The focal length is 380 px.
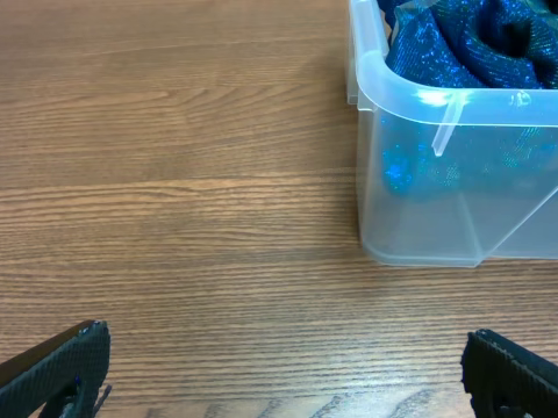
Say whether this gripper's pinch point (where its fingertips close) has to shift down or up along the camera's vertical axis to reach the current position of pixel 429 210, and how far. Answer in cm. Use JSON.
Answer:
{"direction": "up", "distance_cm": 3.3}

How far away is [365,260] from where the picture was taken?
24.4 centimetres

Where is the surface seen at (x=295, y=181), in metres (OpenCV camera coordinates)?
(0.013, -0.021, 0.290)

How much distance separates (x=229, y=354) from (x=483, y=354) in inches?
5.94

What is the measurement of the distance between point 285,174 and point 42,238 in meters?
0.178

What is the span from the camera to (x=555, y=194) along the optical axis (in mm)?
175

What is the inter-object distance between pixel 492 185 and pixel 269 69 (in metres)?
0.283

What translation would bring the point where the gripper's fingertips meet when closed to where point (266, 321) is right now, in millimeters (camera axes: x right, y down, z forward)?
(-9, 31, 125)

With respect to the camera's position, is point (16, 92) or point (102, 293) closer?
point (102, 293)

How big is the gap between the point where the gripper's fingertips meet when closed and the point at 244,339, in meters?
0.127

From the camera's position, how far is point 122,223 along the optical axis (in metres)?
0.271

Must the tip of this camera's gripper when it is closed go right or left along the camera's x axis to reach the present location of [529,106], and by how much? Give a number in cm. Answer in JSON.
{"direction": "right", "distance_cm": 8.5}

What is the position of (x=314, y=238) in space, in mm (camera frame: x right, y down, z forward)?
(24, 20, 256)

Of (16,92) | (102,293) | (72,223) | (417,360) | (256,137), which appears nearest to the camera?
(417,360)

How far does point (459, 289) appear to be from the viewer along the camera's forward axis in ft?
0.748

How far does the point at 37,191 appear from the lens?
0.294 m

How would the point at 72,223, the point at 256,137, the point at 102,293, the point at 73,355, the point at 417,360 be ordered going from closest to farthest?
1. the point at 73,355
2. the point at 417,360
3. the point at 102,293
4. the point at 72,223
5. the point at 256,137

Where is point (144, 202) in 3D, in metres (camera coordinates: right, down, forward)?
(-0.099, -0.005, 0.282)

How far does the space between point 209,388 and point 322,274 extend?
92 millimetres

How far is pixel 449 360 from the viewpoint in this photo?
20.2 centimetres

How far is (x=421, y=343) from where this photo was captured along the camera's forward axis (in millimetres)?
208

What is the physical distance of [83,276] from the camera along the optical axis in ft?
0.802

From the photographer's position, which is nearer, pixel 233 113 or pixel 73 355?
pixel 73 355

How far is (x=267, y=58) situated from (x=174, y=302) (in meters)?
0.285

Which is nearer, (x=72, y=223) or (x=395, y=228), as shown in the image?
(x=395, y=228)

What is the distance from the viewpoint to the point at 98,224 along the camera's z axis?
271 millimetres

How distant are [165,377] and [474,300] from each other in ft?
0.602
